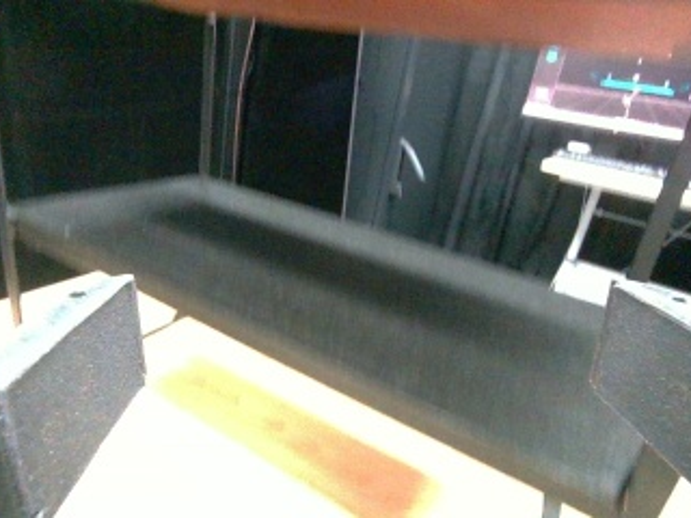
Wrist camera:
depth diff the surface at (661, 91) - the surface at (286, 380) (millimeters) = 988
the wooden table near (195, 478)-the surface at (173, 329) closer to camera = wooden table near (195, 478)
the surface at (229, 482) camera depth (millimeters) = 315
